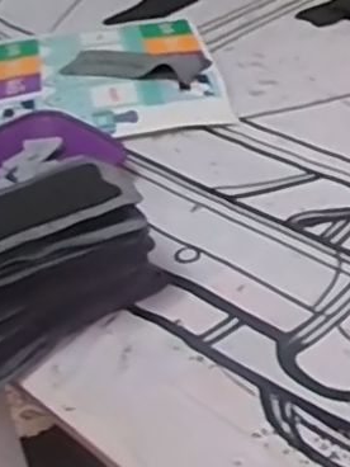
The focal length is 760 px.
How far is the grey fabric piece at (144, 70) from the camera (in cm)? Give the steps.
Opposite edges: (63, 67), (204, 70)
Actual span ~ 22.2 cm
Apparent span = sqrt((204 - 63)**2 + (70 - 67)**2) = 141 px
Depth = focal length * actual span / apparent span = 760 * 22.2 / 141 = 119.7 cm
